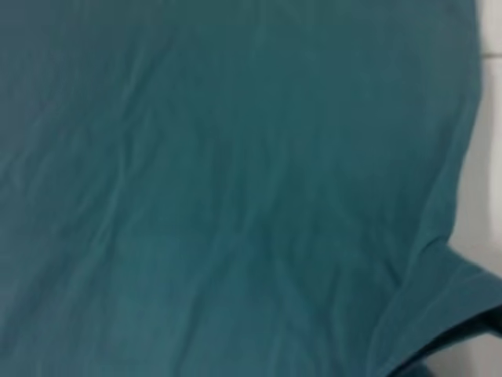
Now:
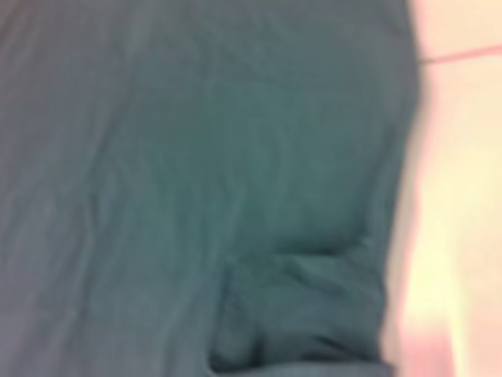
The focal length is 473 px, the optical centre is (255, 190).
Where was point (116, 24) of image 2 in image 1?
out of view
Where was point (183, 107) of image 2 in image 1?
[232, 60]
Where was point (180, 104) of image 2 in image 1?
[228, 57]
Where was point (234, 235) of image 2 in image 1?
[269, 197]
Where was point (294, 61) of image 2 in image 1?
[353, 33]
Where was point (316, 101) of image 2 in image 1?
[371, 78]
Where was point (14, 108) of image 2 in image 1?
[51, 31]
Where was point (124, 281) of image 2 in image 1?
[151, 224]
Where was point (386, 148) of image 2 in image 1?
[436, 137]
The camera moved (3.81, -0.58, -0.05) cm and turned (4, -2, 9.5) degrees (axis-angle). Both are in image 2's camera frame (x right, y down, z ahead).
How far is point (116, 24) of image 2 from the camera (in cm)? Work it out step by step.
In image 1: out of view, so can't triangulate
Estimated depth: about 45.6 cm
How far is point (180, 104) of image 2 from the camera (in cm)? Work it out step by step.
In image 1: (228, 57)
Lens distortion: small
Without the rotation = (228, 57) rotated by (-4, 2, -9.5) degrees = (226, 97)
Shift in x = 226 - 180 = 46 px
Pixels from centre = 226 - 255 = -29 px
Depth = (focal length * move right - pixels from centre * move ahead) / shift = (473 * 3.81 - (-29) * (-0.05)) / 46 = (1802.13 - 1.45) / 46 = 1800.68 / 46 = 39.1 cm
